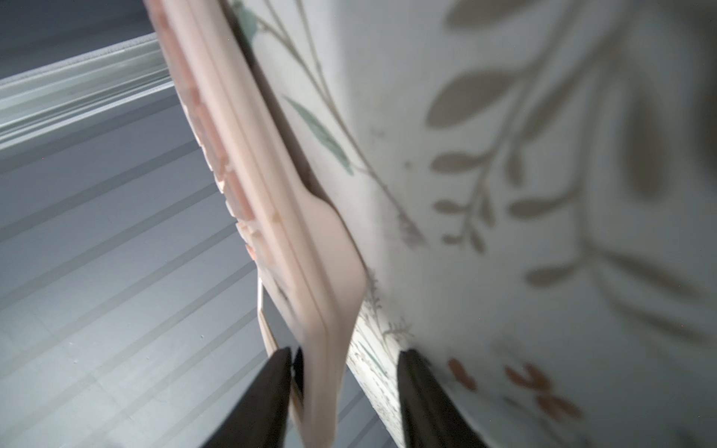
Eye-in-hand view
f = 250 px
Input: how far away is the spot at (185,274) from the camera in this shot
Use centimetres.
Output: Maybe 31.1 centimetres.
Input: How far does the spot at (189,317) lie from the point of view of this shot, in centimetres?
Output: 31.4 centimetres.
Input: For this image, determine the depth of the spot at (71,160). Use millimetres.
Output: I'd say 266 millimetres.
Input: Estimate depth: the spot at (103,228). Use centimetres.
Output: I'd estimate 27.8 centimetres.
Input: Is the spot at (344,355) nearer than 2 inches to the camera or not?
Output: No
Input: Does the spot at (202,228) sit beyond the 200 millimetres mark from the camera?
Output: Yes
